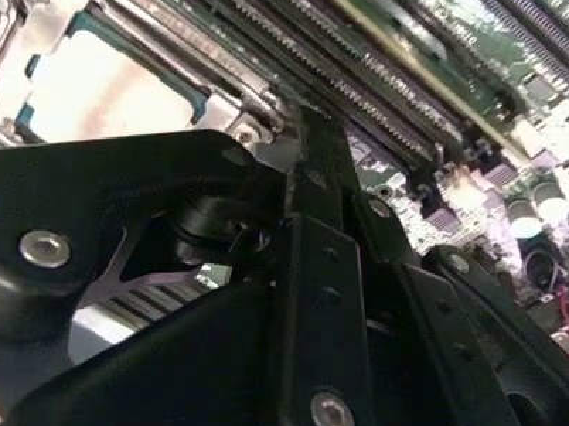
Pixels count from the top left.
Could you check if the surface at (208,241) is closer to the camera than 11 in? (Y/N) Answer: Y.
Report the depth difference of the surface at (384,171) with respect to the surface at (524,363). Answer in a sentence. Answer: The front-to-back separation from the surface at (524,363) back to the surface at (384,171) is 2.7 in.
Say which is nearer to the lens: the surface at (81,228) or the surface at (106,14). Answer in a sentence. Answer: Of the surface at (81,228) and the surface at (106,14), the shallower in depth is the surface at (81,228).
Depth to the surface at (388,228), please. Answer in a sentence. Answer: The surface at (388,228) is at a depth of 4.7 in.
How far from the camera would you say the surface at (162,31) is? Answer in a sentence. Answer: The surface at (162,31) sits 5.8 in from the camera.
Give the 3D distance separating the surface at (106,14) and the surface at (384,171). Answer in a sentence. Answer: The distance from the surface at (106,14) to the surface at (384,171) is 3.6 in.
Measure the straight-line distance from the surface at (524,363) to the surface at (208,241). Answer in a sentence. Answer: The surface at (524,363) and the surface at (208,241) are 2.4 in apart.
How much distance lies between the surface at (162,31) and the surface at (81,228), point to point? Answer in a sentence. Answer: A straight line from the surface at (162,31) to the surface at (81,228) would be 3.4 in long.
